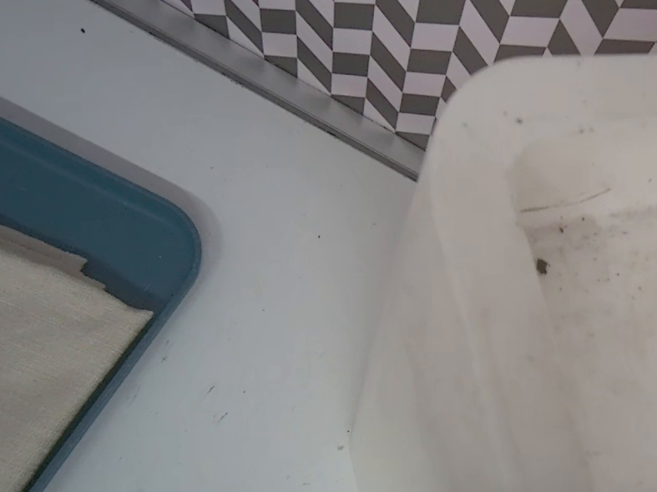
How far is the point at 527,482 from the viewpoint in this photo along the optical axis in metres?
0.078

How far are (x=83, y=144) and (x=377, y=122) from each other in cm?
17.5

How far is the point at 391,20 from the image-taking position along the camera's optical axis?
1.195ft

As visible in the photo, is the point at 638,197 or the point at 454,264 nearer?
the point at 454,264

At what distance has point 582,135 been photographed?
101 mm

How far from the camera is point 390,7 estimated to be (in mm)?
358

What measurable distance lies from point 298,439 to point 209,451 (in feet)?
0.143

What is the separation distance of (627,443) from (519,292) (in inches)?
2.36

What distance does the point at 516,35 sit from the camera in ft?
1.040

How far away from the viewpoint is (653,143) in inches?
4.27

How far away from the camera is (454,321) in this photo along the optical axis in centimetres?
9.2

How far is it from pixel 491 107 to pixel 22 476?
0.312 meters

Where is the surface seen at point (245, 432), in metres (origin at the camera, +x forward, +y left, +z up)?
(0.346, 0.041, -0.098)

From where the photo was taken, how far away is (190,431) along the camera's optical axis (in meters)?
0.345

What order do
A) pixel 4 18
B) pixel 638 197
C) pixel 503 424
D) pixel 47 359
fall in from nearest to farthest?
1. pixel 503 424
2. pixel 638 197
3. pixel 47 359
4. pixel 4 18

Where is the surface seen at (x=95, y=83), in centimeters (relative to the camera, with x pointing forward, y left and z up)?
(42.8, 12.9, 9.1)

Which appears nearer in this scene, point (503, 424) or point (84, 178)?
point (503, 424)

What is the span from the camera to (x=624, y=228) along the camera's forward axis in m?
0.132

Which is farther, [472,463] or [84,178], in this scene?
[84,178]

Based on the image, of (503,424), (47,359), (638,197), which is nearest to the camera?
(503,424)

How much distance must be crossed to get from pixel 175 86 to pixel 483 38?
8.12 inches

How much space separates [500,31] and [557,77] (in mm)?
241

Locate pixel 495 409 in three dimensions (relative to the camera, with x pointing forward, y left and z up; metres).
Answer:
(0.082, -0.024, -0.024)
